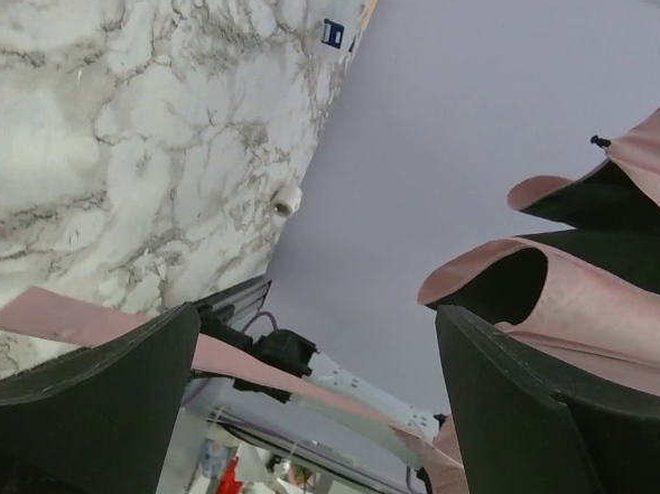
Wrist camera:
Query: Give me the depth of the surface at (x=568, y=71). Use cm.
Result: 81 cm
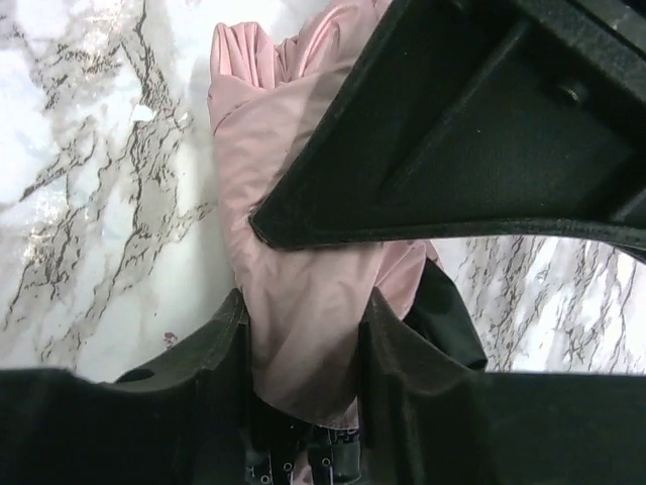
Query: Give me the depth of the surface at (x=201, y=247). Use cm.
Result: 15 cm
